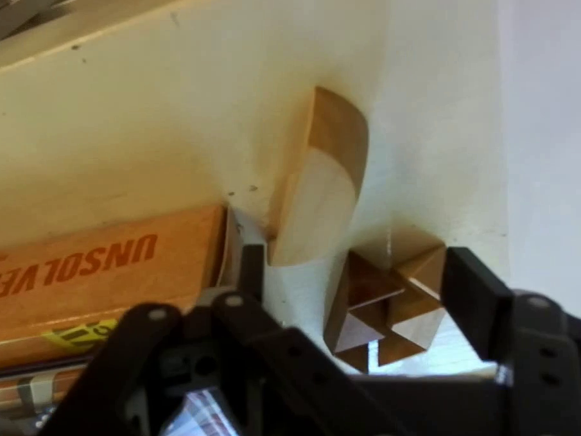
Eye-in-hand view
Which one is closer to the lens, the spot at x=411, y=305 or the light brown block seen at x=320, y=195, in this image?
light brown block seen at x=320, y=195
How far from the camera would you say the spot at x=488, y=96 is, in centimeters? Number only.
16.5
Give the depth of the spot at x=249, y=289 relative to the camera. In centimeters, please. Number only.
13.1
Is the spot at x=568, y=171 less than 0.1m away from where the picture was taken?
No.
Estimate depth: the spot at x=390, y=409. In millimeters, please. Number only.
88
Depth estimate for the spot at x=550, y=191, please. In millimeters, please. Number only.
191
